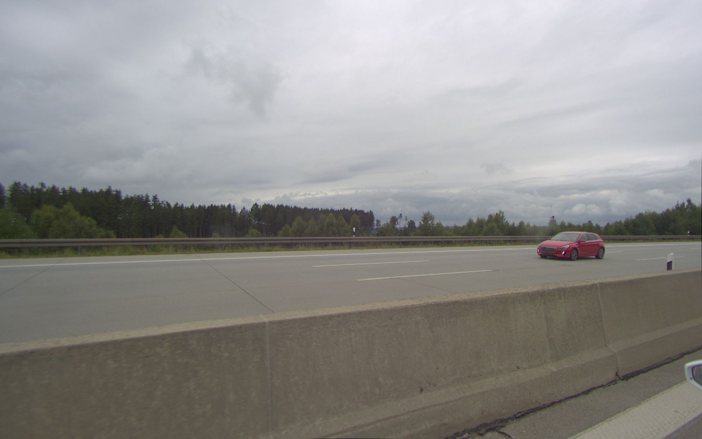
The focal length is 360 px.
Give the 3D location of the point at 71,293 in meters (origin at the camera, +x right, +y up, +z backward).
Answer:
(-6.29, -1.53, -8.03)

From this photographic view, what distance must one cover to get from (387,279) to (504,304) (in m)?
8.04

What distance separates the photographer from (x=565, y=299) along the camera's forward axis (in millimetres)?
3413

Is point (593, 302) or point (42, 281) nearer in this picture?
point (593, 302)

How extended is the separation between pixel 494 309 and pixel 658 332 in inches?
105

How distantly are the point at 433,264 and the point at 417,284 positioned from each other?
15.4 feet

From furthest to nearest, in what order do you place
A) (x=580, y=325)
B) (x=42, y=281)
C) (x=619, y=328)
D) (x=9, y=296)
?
(x=42, y=281), (x=9, y=296), (x=619, y=328), (x=580, y=325)

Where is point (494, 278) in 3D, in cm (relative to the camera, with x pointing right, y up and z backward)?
(451, -174, -1156)

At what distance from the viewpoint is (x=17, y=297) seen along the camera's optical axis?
7658 mm

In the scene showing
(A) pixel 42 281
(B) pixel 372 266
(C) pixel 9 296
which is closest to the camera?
(C) pixel 9 296

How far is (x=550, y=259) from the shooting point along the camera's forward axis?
17.3 m

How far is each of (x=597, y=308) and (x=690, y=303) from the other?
233cm

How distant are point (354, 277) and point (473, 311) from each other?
8.44m

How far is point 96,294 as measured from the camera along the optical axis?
8.20m

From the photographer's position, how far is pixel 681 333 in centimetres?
442

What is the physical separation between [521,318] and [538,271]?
1163 centimetres

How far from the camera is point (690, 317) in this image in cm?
470

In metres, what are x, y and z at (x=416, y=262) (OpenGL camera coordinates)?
(2.66, -1.64, -15.25)

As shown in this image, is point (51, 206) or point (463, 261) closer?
point (463, 261)

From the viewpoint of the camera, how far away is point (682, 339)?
4.40 metres

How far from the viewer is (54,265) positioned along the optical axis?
12608 millimetres

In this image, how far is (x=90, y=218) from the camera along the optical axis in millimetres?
49523

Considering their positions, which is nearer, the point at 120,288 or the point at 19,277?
the point at 120,288
